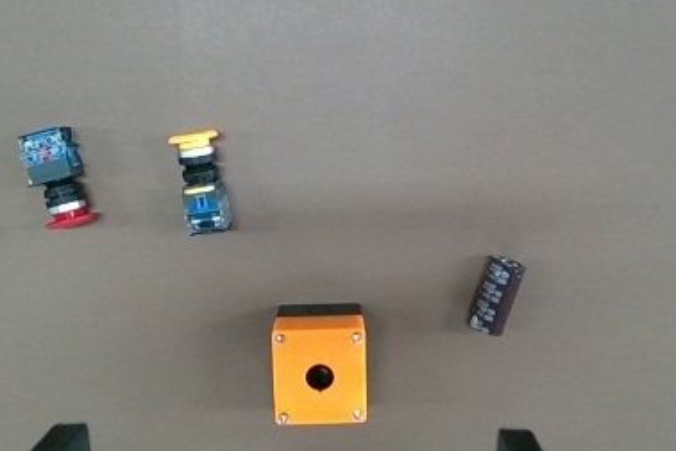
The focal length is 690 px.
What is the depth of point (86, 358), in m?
0.59
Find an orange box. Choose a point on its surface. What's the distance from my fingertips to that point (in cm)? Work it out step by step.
Where the fingertips would meet: at (300, 446), depth ≈ 16.4 cm
Orange box: at (315, 339), depth ≈ 53.4 cm
Forward = object depth − fingertip depth = 53.4 − 16.4 = 37.0 cm
Right of the fingertips ≈ -1.3 cm
Down from the fingertips ≈ 5.2 cm
Total distance = √(forward² + right² + down²) = √(37.0² + (-1.3)² + 5.2²) = 37.4 cm
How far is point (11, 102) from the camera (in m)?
0.56
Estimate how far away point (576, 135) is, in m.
0.57
